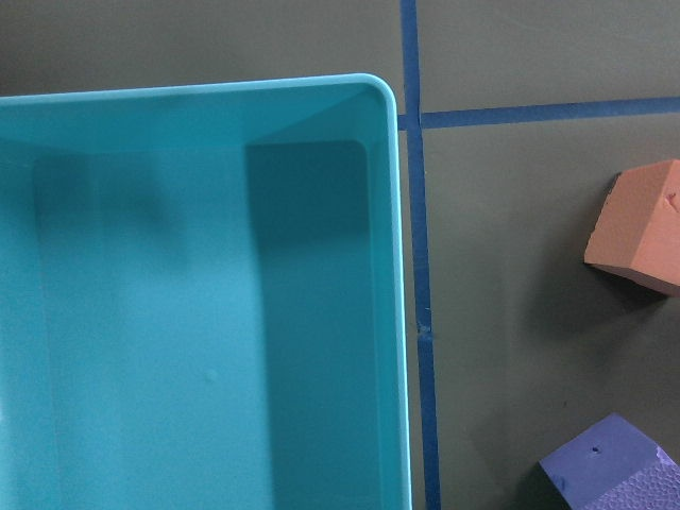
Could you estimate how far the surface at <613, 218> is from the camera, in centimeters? approx. 29.9cm
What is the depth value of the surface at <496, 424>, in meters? approx. 0.331m
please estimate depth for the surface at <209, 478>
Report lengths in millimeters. approx. 339mm
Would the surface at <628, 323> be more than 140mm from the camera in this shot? yes
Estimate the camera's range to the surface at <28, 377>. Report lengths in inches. approx. 12.6in
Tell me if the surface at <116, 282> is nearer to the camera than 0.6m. yes
